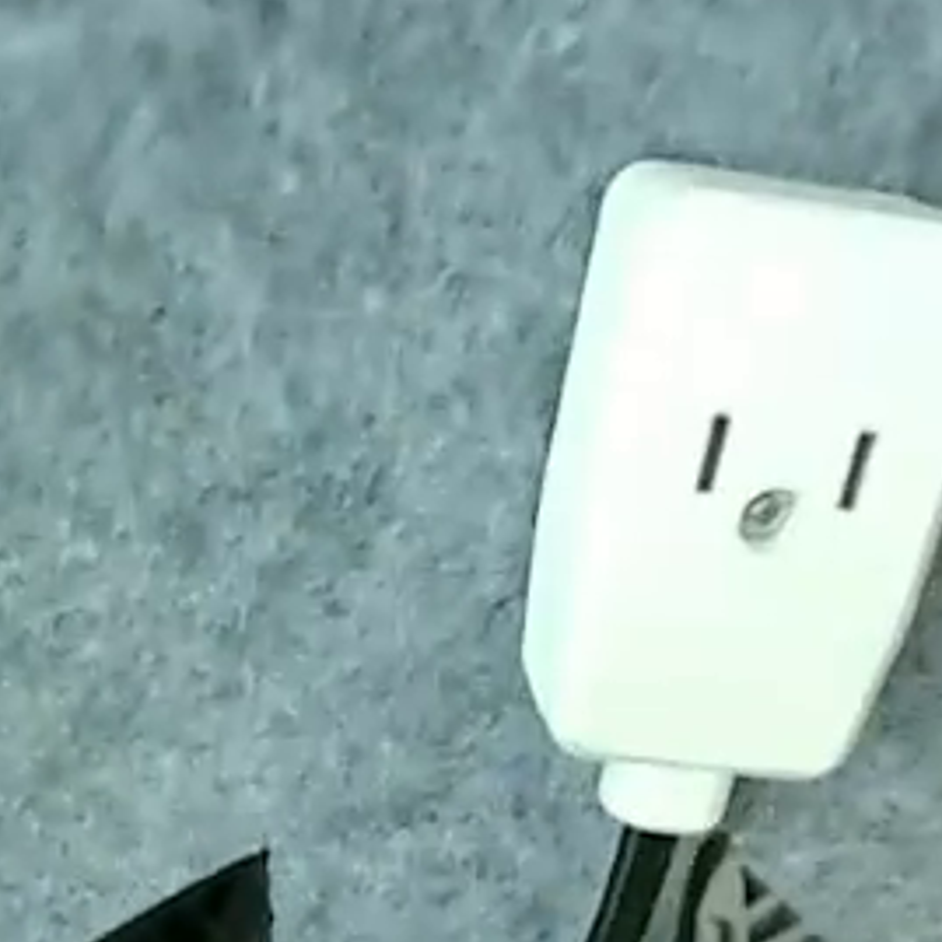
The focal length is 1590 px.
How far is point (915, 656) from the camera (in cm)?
16.0
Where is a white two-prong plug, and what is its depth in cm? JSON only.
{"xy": [789, 565], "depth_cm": 14.0}
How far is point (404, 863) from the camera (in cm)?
16.4
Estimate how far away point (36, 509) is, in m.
0.143
